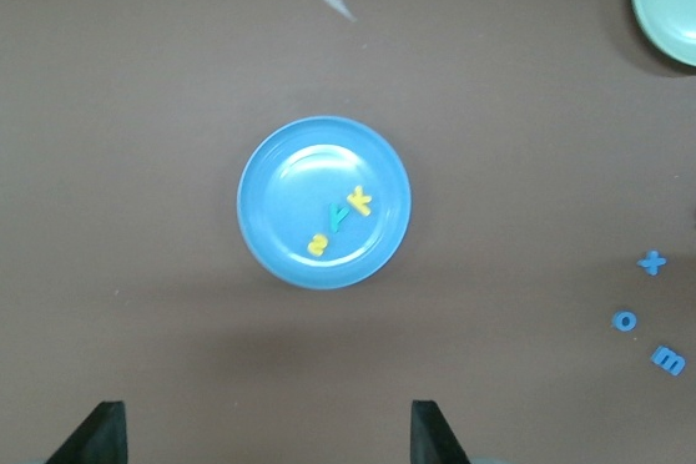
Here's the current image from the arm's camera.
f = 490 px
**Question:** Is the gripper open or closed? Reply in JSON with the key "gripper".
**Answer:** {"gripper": "open"}

**Question:** Determine whether the blue plate near <272, 192> is within 34 inches of the end-effector fingertips. (yes/no)
**Answer:** Yes

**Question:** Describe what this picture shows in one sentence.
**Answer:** A blue plate holding two yellow and one teal letter-shaped pieces sits on a grey-brown surface, with three blue pieces to the right, part of a pale green dish in the top right corner and two dark gripper fingers at the bottom edge.

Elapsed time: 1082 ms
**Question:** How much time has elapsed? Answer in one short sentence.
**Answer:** The elapsed time is 1082 ms.

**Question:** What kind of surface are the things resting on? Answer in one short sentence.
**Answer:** They are resting on a plain, grey-brown flat surface.

